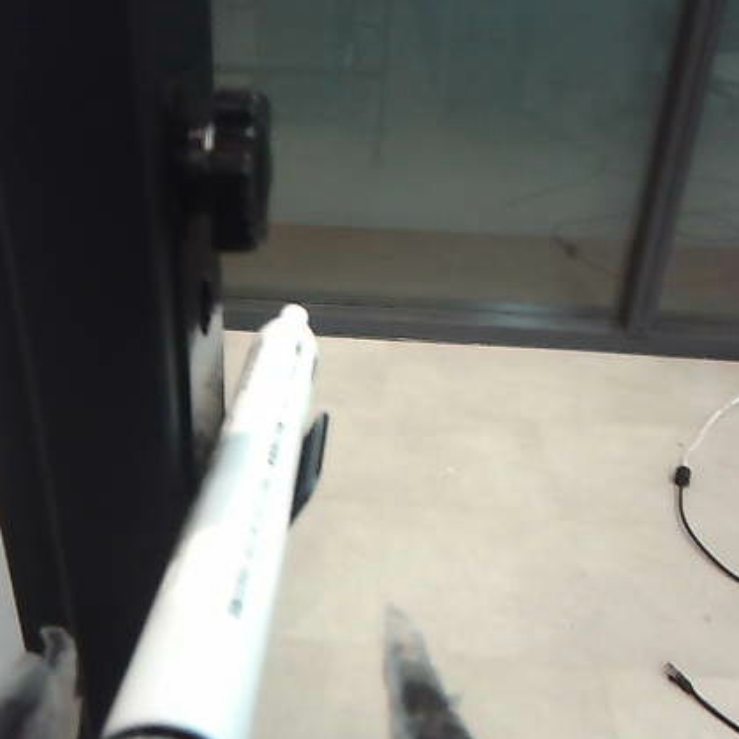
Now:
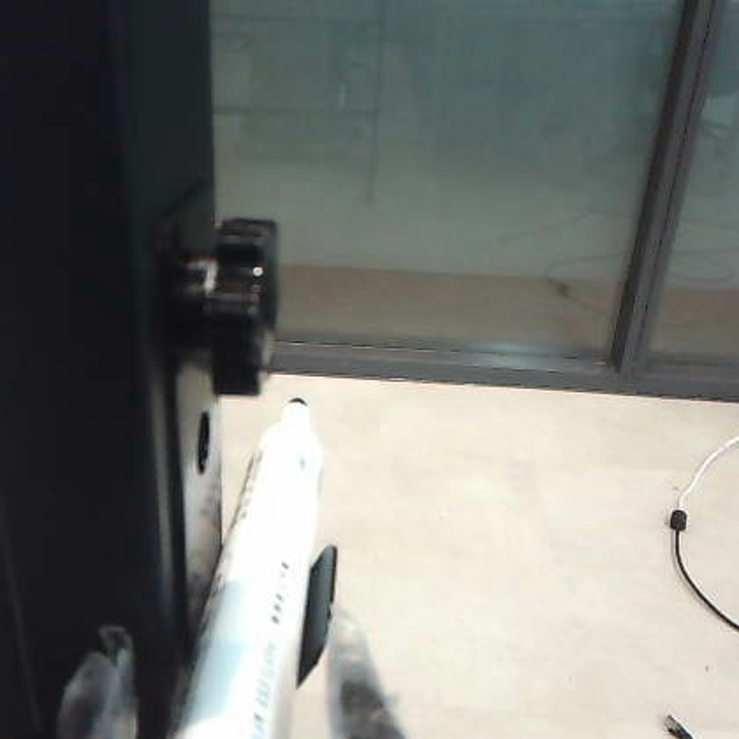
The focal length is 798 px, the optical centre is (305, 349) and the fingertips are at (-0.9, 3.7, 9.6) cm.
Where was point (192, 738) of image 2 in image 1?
[196, 541]
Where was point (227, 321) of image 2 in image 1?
[224, 178]
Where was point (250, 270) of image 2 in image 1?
[244, 131]
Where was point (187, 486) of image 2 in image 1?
[192, 348]
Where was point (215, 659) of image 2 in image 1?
[216, 486]
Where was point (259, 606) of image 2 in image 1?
[256, 451]
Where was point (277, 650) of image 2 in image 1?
[272, 485]
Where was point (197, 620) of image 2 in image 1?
[202, 466]
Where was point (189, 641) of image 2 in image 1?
[194, 484]
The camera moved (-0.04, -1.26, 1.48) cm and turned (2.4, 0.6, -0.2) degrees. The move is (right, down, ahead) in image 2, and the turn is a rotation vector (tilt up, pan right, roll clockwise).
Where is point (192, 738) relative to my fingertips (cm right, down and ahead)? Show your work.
Same point in image 1: (196, 541)
Lens distortion: small
With the camera's turn undone = (196, 541) rotated by (-2.4, -0.6, 0.2) degrees = (185, 577)
Disparity in y = 577 - 738 = -161 px
Pixels from centre = 577 - 349 = 228 px
Depth = (focal length · move down - pixels from centre · move ahead) / disparity = (798 · (-1.26) - 228 · 1.48) / (-161) = (-1005.48 - 337.44) / (-161) = -1342.92 / (-161) = 8.3 cm
Right of the camera = (x - centre x) · depth / focal length = (192 - 305) · 8.3 / 798 = -1.2 cm
Down from the camera = (y - centre y) · depth / focal length = (738 - 349) · 8.3 / 798 = 4.0 cm
From the fingertips = (right, down, depth) - fingertips = (-1.2, 4.0, 8.3) - (-0.9, 3.7, 9.6) = (-0.3, 0.3, -1.3) cm
If I closed now, would that point be between the fingertips? yes
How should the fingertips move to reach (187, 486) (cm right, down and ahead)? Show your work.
Same point in image 1: (192, 348)
Lens distortion: small
With the camera's turn undone = (192, 348) rotated by (-2.4, -0.6, 0.2) degrees = (183, 381)
Disparity in y = 381 - 486 = -105 px
Pixels from centre = 381 - 349 = 32 px
Depth = (focal length · move down - pixels from centre · move ahead) / disparity = (798 · (-1.26) - 32 · 1.48) / (-105) = (-1005.48 - 47.36) / (-105) = -1052.84 / (-105) = 10.0 cm
Right of the camera = (x - centre x) · depth / focal length = (187 - 305) · 10.0 / 798 = -1.5 cm
Down from the camera = (y - centre y) · depth / focal length = (486 - 349) · 10.0 / 798 = 1.7 cm
From the fingertips = (right, down, depth) - fingertips = (-1.5, 1.7, 10.0) - (-0.9, 3.7, 9.6) = (-0.6, -2.0, 0.4) cm
If I closed now, would that point be between the fingertips? maybe
